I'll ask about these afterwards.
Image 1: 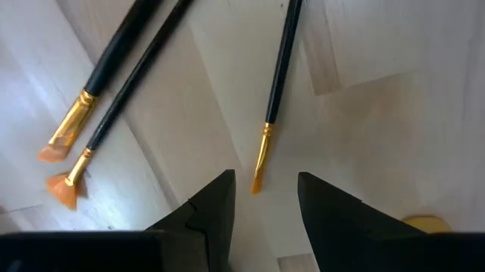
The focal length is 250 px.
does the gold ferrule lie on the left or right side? Left
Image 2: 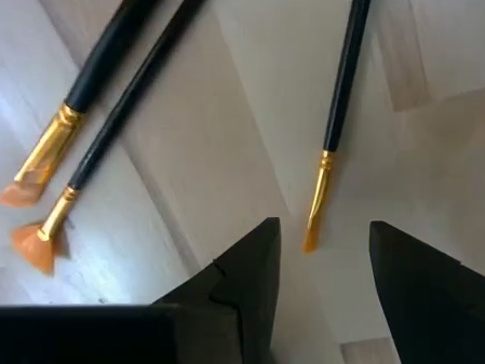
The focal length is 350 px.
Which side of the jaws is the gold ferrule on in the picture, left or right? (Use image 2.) Left
